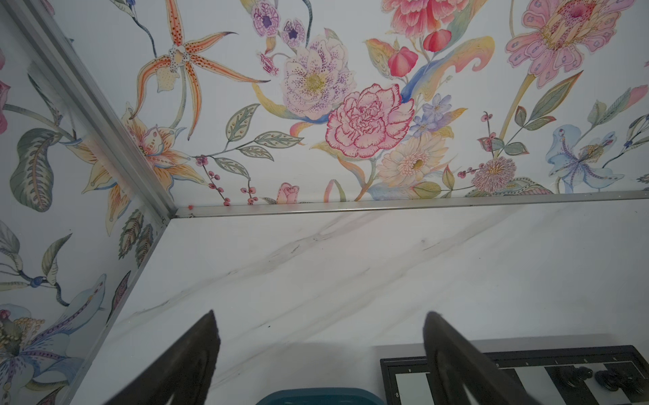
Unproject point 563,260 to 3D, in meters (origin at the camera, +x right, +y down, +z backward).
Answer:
(0.413, 0.101, -0.387)

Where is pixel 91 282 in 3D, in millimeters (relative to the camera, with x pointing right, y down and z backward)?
(-372, 131, -369)

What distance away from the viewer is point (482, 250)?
40.6cm

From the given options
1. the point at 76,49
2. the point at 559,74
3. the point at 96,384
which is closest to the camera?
the point at 96,384

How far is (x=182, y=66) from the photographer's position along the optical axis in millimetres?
344

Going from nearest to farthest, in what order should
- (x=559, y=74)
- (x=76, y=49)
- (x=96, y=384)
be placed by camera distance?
(x=96, y=384) < (x=76, y=49) < (x=559, y=74)

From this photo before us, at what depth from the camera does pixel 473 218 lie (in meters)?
0.456

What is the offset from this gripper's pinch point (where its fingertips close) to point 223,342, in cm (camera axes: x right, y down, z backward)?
(-13.7, 14.1, -22.6)

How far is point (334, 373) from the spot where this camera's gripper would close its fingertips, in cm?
25.5

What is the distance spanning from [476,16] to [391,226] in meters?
0.330

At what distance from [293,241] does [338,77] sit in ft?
0.917

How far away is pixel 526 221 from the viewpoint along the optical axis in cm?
44.5

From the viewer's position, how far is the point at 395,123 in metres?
0.419

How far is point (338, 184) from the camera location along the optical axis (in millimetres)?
498

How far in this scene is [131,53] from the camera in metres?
0.330

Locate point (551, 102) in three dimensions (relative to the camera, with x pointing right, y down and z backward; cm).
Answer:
(40.7, -15.6, -40.1)

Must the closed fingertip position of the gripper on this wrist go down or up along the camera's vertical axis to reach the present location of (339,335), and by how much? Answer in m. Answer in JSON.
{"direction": "down", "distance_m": 0.132}

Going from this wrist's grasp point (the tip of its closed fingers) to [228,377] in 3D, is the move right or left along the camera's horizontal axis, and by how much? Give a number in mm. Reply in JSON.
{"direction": "left", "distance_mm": 118}

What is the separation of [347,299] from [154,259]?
0.354 meters

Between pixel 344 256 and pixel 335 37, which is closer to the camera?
pixel 335 37

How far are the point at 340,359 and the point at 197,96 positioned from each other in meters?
0.428

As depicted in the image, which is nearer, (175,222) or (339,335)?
(339,335)

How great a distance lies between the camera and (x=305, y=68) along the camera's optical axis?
35.3 cm

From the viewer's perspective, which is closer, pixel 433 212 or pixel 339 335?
pixel 339 335

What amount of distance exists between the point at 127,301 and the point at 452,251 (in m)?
0.550

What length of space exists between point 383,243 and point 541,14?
0.388 metres

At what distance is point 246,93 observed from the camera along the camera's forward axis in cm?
37.4
